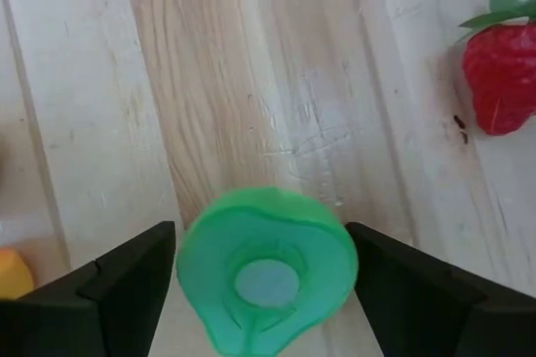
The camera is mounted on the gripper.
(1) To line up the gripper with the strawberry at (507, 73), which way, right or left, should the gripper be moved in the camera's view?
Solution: Right.
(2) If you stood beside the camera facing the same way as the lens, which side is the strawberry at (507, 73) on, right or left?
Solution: Right.
